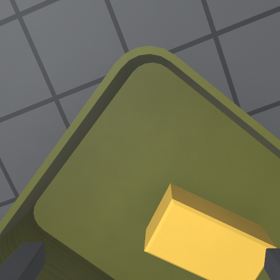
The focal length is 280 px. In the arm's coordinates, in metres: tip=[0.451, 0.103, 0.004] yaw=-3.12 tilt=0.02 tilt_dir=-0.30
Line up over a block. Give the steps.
Block: at (206, 238)
Spot straight below the gripper: (156, 208)
Offset right in the image ~ 0.024 m
Offset up in the image ~ -0.004 m
Image right, in the arm's axes = (cos(yaw), sin(yaw)) = (cos(-3.12), sin(-3.12)) = (-1.000, -0.022)
Image up, in the arm's axes = (-sin(yaw), cos(yaw)) = (0.022, -1.000)
Move = offset right * image right + offset up * image up = 0.024 * (-1.000, -0.022) + (-0.004) * (0.022, -1.000) = (-0.024, 0.003) m
New position = tip + move = (0.451, 0.103) + (-0.024, 0.003) = (0.427, 0.106) m
Length of the move = sqrt((-0.024)**2 + 0.003**2) = 0.024 m
Lined up before the move (within 0.02 m)? 0.024 >= 0.02, so no
